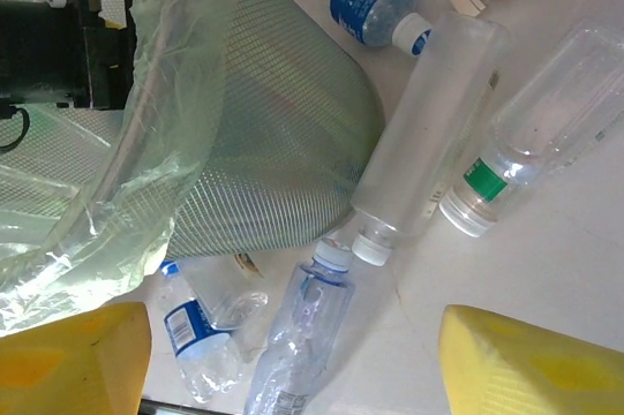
Counting items across the picture from one side, which side, right or left, should you count from for the small blue-labelled bottle seen at (x=195, y=331) to be counted after the green-banded bottle seen at (x=550, y=112)?
(1) left
(2) right

2

If I put my fingers on the left side of the small blue-labelled bottle seen at (x=195, y=331), from the camera's view, are they between the small blue-labelled bottle seen at (x=195, y=331) and the green-banded bottle seen at (x=550, y=112)?
(1) no
(2) yes

1

With a dark bar growing down from the image's top, would the small blue-labelled bottle seen at (x=195, y=331) stay uncovered longer than the green-banded bottle seen at (x=550, y=112)?
(1) no
(2) yes

2

